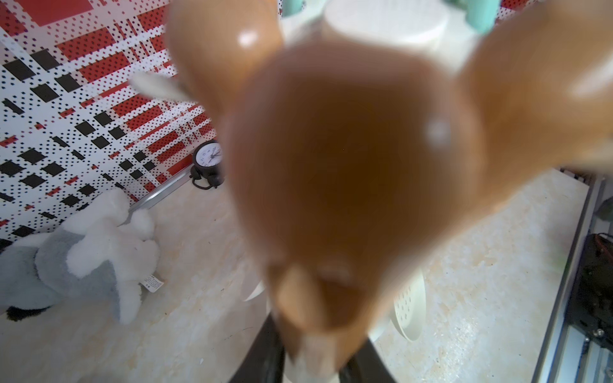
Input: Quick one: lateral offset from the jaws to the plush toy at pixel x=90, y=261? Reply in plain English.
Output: The TCP must translate sideways to align with the plush toy at pixel x=90, y=261, by 322 millimeters to the left.
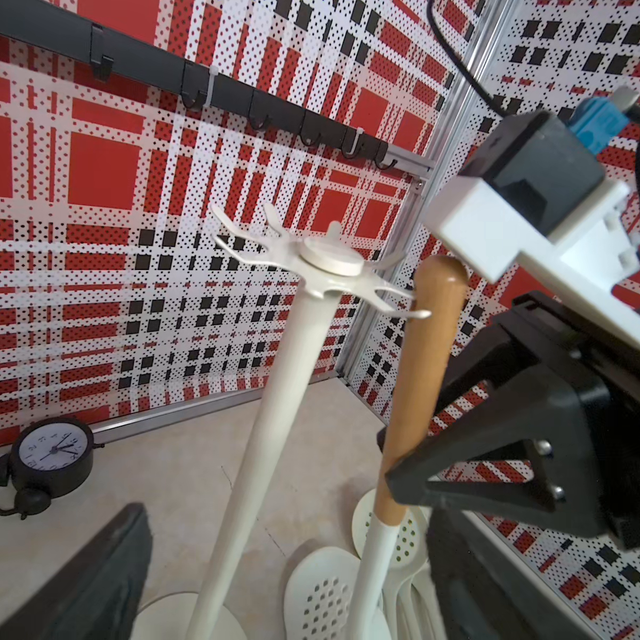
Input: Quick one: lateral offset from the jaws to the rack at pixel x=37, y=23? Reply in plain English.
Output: The TCP must translate sideways to align with the rack at pixel x=37, y=23, by 187 millimeters to the left.
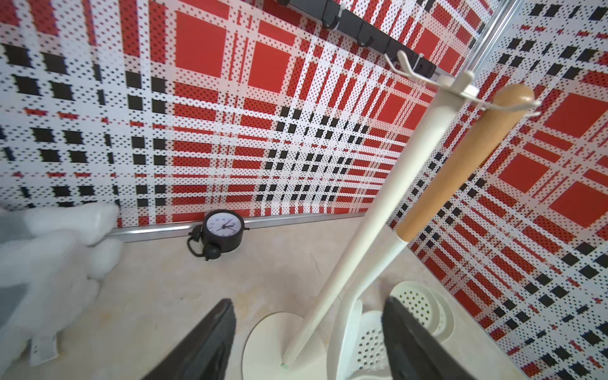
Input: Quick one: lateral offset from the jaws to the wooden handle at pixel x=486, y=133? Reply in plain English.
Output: The TCP must translate sideways to align with the wooden handle at pixel x=486, y=133, by 113 millimeters to the right.
